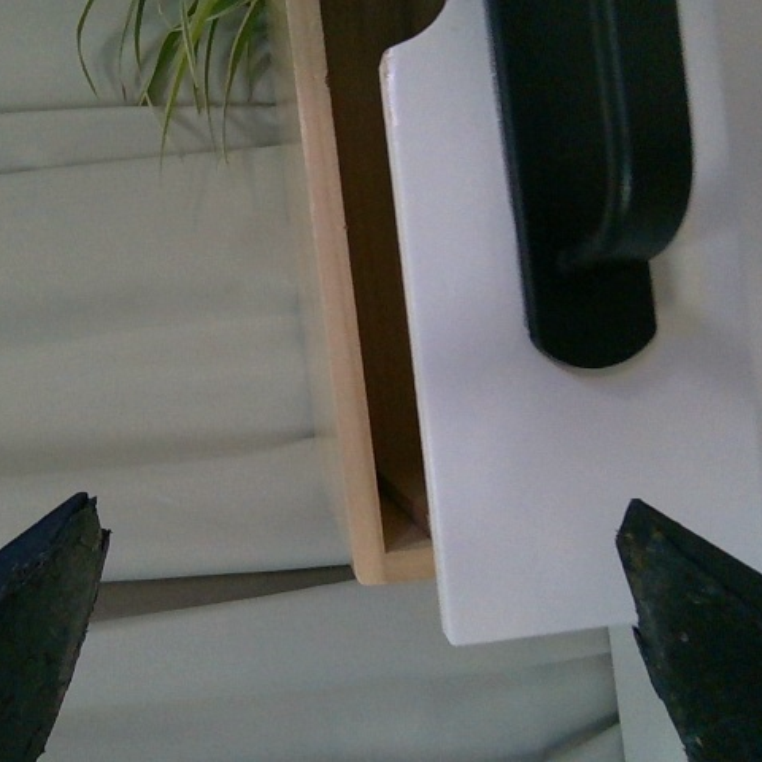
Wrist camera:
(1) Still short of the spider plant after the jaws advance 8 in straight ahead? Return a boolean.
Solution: true
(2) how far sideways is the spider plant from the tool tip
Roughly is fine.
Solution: left 3 in
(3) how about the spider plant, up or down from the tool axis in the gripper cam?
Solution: up
